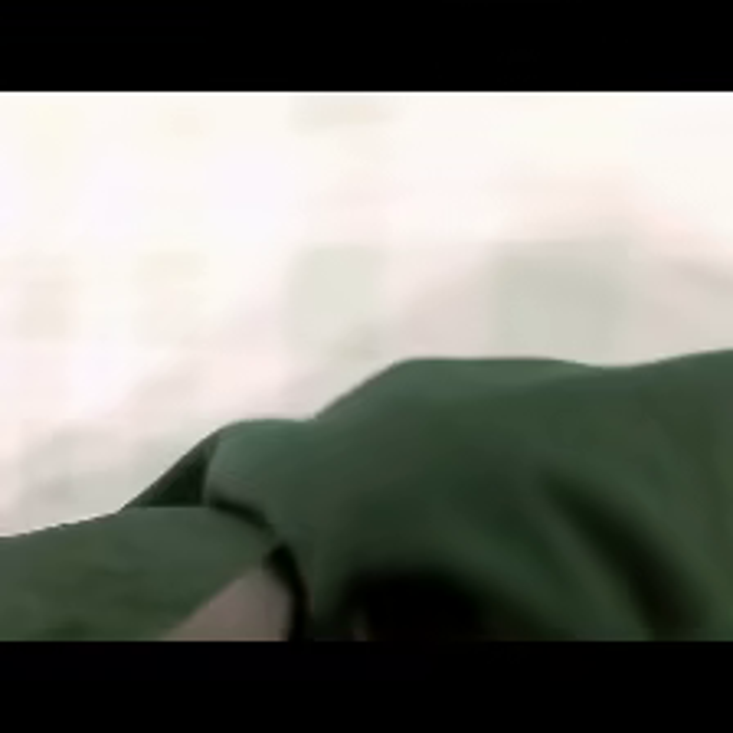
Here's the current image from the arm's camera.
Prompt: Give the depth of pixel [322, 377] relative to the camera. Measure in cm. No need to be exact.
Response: around 27 centimeters

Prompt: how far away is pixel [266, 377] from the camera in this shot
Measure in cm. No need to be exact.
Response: around 29 centimeters

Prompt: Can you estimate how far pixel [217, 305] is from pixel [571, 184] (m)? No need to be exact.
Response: around 0.14 meters

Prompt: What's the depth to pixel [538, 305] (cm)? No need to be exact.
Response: around 22 centimeters

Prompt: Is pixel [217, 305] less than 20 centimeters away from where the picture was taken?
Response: no

